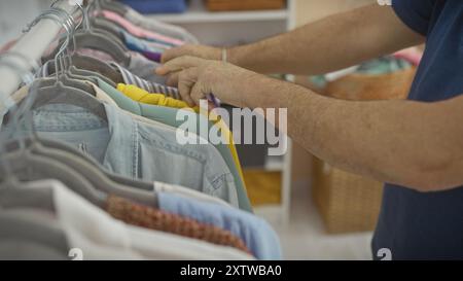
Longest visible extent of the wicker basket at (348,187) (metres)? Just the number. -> 0.55
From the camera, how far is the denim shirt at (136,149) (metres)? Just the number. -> 1.32
